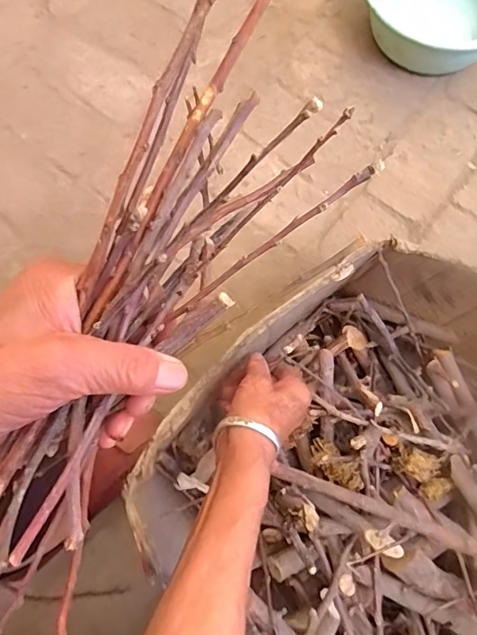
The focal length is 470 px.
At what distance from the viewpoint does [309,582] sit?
1.691ft

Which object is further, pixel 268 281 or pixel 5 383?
pixel 268 281

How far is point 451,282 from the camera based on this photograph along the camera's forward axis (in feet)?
1.562

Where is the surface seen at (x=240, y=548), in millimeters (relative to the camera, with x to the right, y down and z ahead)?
(2, 150, 324)

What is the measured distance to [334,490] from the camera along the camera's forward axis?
457 millimetres

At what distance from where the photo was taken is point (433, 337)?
1.889 ft

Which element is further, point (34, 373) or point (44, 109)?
point (44, 109)

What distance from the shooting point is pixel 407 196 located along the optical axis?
711 millimetres

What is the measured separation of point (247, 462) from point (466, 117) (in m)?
0.684

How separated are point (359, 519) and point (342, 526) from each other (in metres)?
0.029

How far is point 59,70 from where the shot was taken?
780mm

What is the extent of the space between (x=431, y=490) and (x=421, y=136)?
0.536 metres

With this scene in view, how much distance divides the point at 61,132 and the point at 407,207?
58.5 centimetres

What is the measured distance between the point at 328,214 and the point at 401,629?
20.96 inches

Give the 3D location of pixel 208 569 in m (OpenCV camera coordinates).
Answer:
(-0.018, 0.158, 0.316)

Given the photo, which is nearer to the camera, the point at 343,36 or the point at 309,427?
the point at 309,427

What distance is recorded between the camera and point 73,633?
2.026 ft

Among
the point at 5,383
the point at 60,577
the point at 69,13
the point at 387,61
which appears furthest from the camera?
the point at 69,13

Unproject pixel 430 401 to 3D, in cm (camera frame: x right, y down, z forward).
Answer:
(21.1, 9.1, 51.5)

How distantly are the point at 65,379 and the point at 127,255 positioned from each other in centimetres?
6.2

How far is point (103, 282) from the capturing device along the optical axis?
219 mm

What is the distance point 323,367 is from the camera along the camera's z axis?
1.660 feet

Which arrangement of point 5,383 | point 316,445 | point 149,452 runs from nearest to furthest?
point 5,383 → point 149,452 → point 316,445
